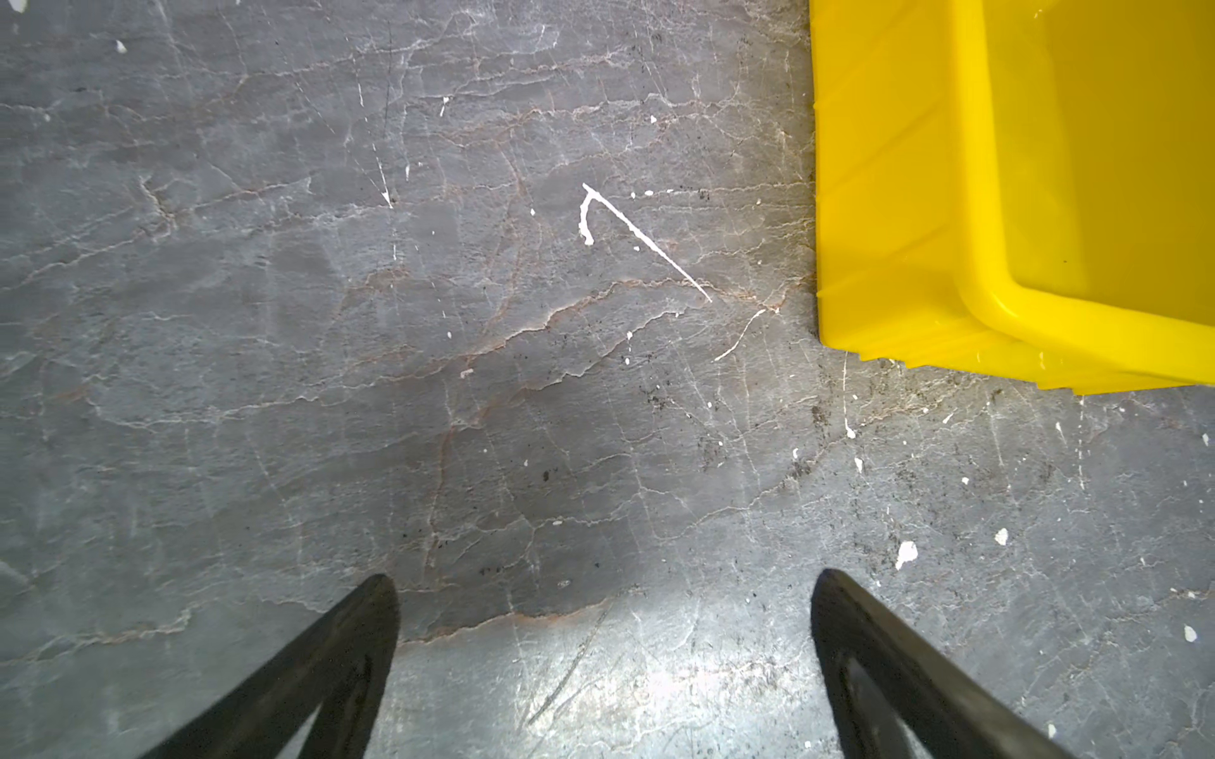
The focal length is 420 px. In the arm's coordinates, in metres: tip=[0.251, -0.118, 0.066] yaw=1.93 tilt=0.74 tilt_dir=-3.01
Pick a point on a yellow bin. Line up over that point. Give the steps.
Yellow bin: at (1014, 124)
Spot straight below the gripper: (569, 566)
Offset right in the image: about 0.243 m
Offset up in the image: about 0.207 m
Image right, in the arm's axes = (cos(yaw), sin(yaw)) = (cos(1.93), sin(1.93)) = (-0.352, 0.936)
Image up, in the arm's axes = (-sin(yaw), cos(yaw)) = (-0.936, -0.352)
Move = offset right * image right + offset up * image up = 0.243 * (-0.352, 0.936) + 0.207 * (-0.936, -0.352) = (-0.279, 0.155) m
Goal = tip + move = (0.251, -0.118) + (-0.279, 0.155) = (-0.028, 0.037) m
Distance to move = sqrt((-0.279)^2 + 0.155^2) = 0.319 m
Lined up already (within 0.02 m)? 0.319 >= 0.02, so no
